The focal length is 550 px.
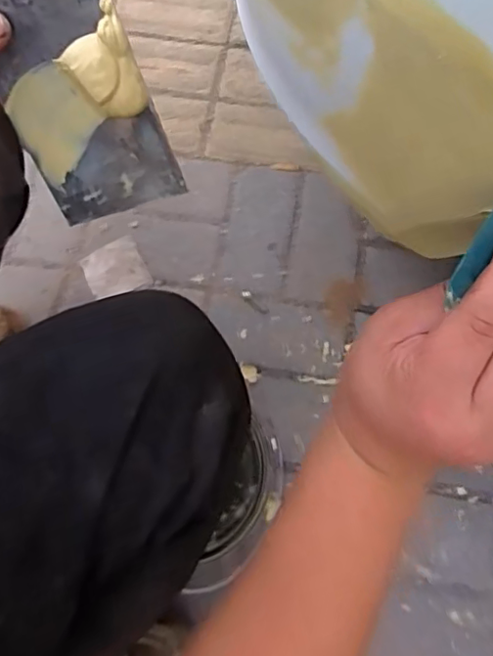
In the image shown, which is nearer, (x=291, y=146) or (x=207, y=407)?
(x=207, y=407)

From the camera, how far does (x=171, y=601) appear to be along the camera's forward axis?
43.9 cm

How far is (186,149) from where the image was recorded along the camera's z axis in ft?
2.675

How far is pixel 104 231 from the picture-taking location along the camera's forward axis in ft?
2.676

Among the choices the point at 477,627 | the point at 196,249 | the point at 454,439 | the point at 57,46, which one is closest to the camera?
the point at 454,439

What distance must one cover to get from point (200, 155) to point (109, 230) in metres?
0.171

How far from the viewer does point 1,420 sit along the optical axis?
0.355m

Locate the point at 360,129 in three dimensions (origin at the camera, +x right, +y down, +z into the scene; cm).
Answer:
(6.6, -11.5, 29.5)

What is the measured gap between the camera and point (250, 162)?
803 millimetres

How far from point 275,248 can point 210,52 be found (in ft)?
1.146

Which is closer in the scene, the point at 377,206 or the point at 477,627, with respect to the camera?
the point at 377,206

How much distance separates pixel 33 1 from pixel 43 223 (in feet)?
1.988

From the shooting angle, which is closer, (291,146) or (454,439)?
(454,439)

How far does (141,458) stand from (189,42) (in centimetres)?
71.3

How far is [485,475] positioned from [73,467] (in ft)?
1.676

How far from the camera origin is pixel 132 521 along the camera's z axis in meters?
0.374

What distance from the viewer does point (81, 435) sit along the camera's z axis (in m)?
0.362

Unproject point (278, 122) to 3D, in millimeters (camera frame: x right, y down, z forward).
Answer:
(49, -326, 816)

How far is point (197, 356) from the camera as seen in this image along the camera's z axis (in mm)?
399

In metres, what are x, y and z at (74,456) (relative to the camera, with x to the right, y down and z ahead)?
(-0.096, 0.067, 0.360)

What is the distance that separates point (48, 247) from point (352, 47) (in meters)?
0.686

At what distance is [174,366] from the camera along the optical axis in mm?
388

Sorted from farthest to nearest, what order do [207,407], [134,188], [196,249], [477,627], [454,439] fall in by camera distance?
1. [196,249]
2. [477,627]
3. [207,407]
4. [134,188]
5. [454,439]
